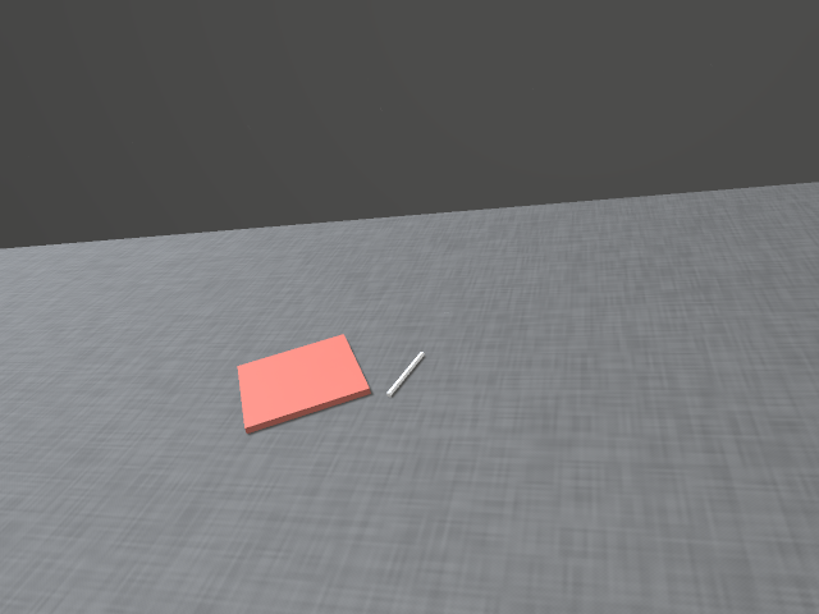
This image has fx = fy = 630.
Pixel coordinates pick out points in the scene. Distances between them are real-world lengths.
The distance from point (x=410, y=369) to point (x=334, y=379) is 52 mm.
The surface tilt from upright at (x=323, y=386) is 90°.
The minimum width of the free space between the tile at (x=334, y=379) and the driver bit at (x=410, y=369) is 12 mm.
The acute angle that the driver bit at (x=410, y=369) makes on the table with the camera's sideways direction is 63°.
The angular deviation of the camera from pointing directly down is 63°.
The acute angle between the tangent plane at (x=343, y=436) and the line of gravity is 90°.
